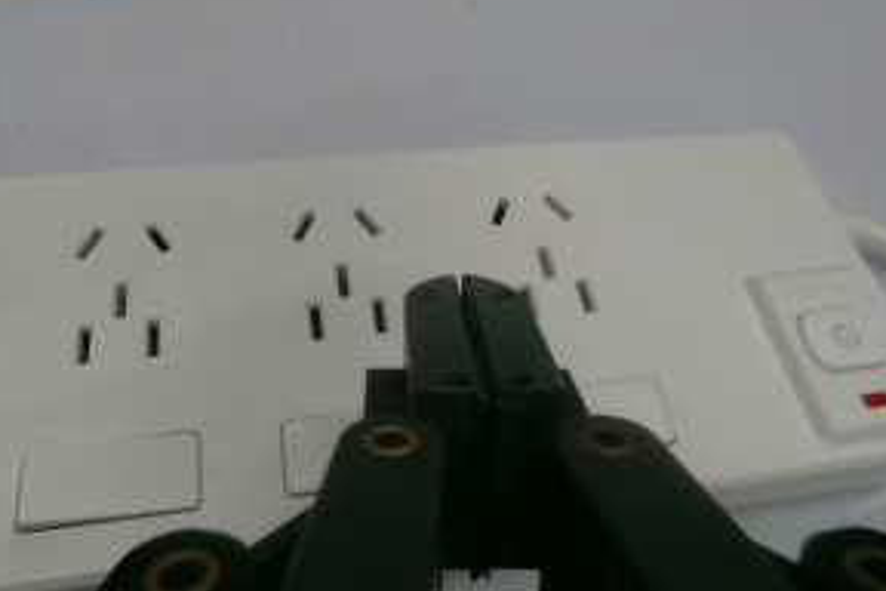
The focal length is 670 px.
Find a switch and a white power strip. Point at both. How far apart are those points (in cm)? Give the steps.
Switch: at (93, 481), depth ≈ 11.2 cm
White power strip: at (124, 324), depth ≈ 12.8 cm
Difference across the image ≈ 2.6 cm
Depth difference = 12.8 - 11.2 = 1.6 cm
Distance = sqrt(difference across the image^2 + depth difference^2) = sqrt(2.6^2 + 1.6^2) = 3.1 cm
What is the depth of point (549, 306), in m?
0.14
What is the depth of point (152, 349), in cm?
12.9
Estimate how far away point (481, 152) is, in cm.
15.8
